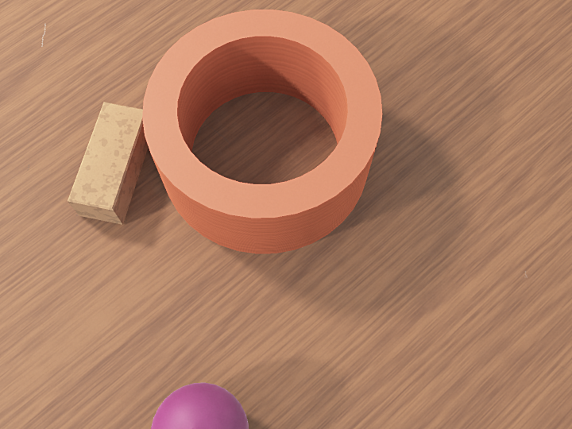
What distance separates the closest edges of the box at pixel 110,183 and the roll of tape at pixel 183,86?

~0.7 centimeters.

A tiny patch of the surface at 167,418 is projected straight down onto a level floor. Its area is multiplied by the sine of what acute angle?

~52°.

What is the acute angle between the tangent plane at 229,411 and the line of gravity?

~40°.

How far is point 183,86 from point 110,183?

~5.8 centimeters.

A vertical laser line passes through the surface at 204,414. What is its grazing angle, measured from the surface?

~68°.

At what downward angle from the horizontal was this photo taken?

~68°.

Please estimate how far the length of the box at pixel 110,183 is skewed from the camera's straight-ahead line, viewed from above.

~11°.

